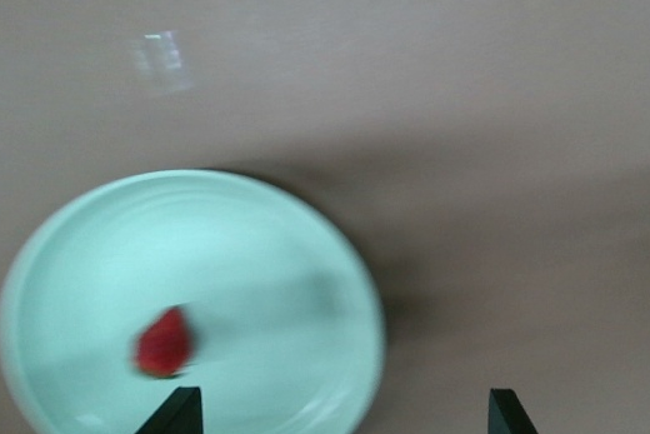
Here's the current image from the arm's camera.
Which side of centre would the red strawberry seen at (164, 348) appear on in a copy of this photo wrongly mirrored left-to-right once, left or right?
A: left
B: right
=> B
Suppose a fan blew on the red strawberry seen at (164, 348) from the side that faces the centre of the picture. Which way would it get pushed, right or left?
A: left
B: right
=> A
